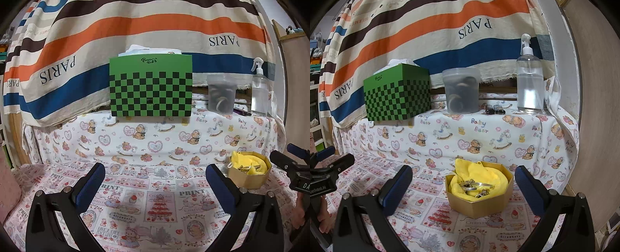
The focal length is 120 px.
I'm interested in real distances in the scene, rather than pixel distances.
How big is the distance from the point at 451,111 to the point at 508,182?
7.70 inches

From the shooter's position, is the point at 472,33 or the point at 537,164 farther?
the point at 472,33

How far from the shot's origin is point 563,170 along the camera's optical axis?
22.8 cm

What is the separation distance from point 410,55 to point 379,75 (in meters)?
0.139

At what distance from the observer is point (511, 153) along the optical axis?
24.8cm

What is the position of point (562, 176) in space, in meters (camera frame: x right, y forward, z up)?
(0.267, 0.229, -0.133)

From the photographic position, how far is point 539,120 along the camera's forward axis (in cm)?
22.1

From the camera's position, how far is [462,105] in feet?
0.888

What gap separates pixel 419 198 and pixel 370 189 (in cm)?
13.7

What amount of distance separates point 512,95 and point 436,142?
0.824ft

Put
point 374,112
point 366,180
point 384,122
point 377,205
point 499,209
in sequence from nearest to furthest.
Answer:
point 377,205
point 499,209
point 366,180
point 374,112
point 384,122

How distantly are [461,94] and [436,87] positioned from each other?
0.133 m

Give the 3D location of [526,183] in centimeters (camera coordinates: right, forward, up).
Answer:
(4.9, 7.7, -4.4)

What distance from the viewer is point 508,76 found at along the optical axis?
28.3cm

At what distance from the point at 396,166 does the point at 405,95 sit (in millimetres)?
208

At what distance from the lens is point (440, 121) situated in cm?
26.8

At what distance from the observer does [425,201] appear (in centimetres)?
19.1

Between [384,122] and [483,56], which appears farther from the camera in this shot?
[384,122]

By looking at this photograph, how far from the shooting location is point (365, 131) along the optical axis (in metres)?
0.330

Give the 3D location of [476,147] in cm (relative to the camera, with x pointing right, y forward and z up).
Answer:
(2.6, 26.9, -5.0)

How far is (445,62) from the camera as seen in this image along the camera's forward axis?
0.323 metres

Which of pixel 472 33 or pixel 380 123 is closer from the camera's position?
pixel 472 33

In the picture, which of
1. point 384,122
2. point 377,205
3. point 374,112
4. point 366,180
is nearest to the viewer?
point 377,205
